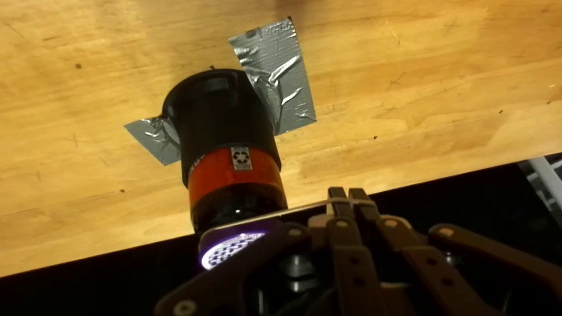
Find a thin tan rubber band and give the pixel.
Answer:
(306,206)

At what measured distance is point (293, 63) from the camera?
0.282 meters

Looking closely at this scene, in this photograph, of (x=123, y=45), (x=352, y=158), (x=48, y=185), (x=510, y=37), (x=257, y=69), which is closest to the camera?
(x=123, y=45)

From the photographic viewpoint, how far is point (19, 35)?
0.217 metres

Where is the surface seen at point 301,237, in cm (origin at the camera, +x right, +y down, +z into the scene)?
(0.7, 2.7, 11.4)

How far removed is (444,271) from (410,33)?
246mm

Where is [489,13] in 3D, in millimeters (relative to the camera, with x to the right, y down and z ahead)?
(177, -123, 283)

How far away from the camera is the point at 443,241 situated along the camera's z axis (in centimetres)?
11.1

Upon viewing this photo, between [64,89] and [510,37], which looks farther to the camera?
[510,37]

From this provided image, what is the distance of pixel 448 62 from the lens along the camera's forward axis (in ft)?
1.055

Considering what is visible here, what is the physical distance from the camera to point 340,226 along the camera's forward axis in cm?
11.8

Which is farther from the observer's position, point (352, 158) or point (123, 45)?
point (352, 158)

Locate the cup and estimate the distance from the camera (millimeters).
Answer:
[236, 171], 234 millimeters

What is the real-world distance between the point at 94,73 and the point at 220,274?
219mm

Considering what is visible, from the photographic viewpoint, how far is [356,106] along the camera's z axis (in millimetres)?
345

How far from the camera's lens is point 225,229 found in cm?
21.4

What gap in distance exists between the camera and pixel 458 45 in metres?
0.306

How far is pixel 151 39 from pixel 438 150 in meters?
0.387

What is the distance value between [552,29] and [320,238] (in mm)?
346
